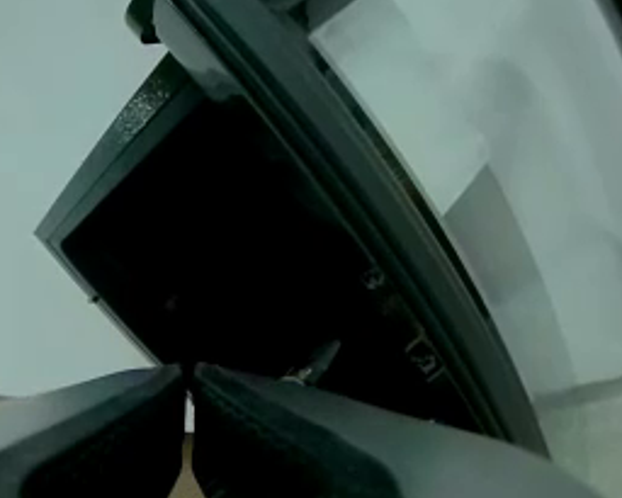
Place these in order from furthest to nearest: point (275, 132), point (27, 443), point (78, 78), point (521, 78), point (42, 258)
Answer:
1. point (42, 258)
2. point (78, 78)
3. point (521, 78)
4. point (275, 132)
5. point (27, 443)

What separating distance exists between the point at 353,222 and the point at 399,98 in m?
0.090

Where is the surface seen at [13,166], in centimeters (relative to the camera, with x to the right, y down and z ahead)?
(-80.6, -20.4, 76.8)

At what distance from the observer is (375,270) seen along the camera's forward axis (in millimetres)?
149

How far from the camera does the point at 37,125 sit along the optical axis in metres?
0.722

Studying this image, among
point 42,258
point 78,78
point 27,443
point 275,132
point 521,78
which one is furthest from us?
point 42,258

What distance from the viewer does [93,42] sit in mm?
566

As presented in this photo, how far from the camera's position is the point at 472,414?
0.186m

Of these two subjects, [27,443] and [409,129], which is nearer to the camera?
[27,443]

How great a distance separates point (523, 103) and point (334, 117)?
20.10 inches

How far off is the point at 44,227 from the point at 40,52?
0.582 m

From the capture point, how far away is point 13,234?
2.457 feet

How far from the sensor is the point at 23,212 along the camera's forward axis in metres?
0.776

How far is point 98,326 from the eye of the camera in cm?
89.6

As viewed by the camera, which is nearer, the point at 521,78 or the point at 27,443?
the point at 27,443

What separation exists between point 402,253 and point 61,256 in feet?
1.258

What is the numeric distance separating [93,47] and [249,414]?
0.778 metres

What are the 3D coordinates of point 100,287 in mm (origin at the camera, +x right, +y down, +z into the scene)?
(-237, 53, 381)

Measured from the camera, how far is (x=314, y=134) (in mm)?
119

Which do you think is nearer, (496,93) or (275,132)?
(275,132)

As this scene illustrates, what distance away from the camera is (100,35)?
554mm

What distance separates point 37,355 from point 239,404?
0.966 metres

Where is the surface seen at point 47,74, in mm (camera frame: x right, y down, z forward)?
(-590, -394, 627)
